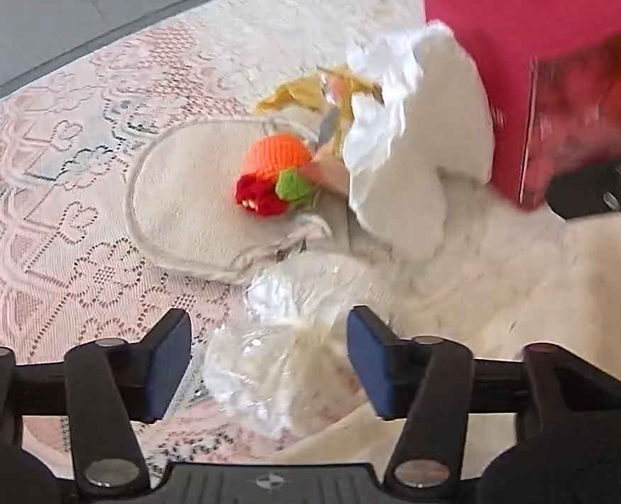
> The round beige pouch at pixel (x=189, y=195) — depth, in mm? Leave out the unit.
338
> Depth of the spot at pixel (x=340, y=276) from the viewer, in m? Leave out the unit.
0.263
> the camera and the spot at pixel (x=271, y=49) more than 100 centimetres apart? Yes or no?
no
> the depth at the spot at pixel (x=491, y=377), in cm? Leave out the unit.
9.7
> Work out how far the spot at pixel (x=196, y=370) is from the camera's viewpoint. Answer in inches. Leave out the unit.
11.7
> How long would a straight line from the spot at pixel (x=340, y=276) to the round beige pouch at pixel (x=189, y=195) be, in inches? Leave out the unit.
5.1
